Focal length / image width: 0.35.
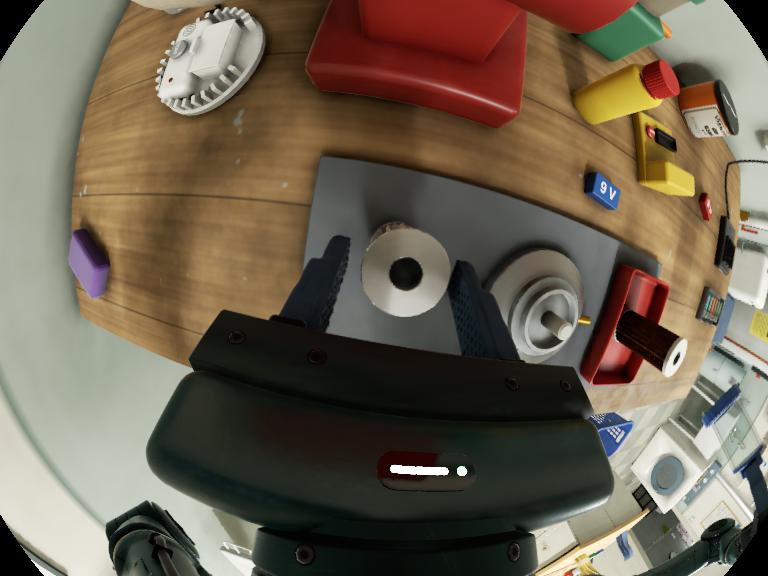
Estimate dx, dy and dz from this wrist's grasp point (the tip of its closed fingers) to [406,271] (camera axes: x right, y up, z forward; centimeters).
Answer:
(0.5, -0.3, 2.4)

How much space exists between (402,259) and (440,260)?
0.09 meters

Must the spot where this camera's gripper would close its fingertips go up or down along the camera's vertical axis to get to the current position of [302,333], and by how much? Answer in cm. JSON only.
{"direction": "down", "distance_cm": 2.6}

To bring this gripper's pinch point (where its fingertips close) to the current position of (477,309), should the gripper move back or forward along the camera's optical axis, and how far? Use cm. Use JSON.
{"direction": "back", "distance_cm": 4.1}

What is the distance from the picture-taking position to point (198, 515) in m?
0.62

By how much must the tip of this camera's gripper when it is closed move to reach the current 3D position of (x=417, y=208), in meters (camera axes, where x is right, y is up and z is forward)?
(0.019, 0.054, 0.069)

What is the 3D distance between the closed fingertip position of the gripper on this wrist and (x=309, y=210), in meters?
0.12

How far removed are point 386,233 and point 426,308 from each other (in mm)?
44

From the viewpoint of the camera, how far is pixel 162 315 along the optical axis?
10.28 inches

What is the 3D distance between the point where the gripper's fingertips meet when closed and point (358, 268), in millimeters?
89

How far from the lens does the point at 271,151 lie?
215 mm

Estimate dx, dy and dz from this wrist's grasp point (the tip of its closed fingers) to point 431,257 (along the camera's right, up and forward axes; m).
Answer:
(0.014, 0.001, -0.020)

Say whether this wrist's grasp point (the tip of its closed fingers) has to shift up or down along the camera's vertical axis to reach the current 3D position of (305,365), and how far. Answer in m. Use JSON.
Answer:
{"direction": "down", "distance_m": 0.032}

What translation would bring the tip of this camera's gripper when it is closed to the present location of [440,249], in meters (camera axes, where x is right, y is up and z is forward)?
(0.018, 0.005, -0.021)

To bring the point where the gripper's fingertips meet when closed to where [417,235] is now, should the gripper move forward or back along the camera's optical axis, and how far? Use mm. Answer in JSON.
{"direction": "back", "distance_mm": 23}

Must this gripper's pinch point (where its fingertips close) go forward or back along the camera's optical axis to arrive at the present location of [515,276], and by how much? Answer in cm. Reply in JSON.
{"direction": "forward", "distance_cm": 6.7}

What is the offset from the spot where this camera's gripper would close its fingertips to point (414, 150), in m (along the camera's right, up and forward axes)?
(0.017, 0.109, 0.066)

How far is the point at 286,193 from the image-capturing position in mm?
227

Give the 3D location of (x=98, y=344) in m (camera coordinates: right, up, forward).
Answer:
(-0.598, -0.118, 0.324)
